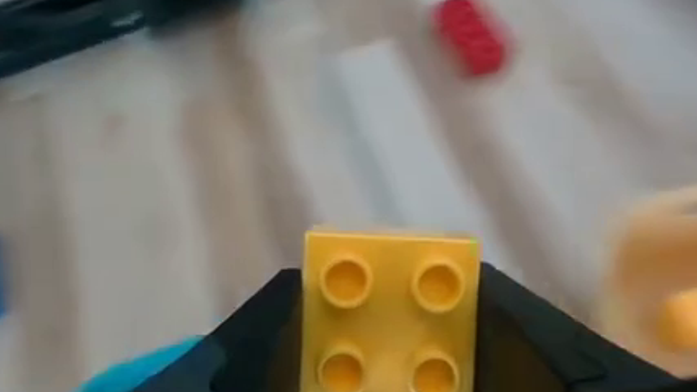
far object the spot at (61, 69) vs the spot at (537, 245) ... The spot at (61, 69)
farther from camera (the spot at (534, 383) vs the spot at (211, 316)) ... The spot at (211, 316)
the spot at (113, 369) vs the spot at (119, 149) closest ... The spot at (113, 369)
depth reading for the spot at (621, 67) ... 367 mm
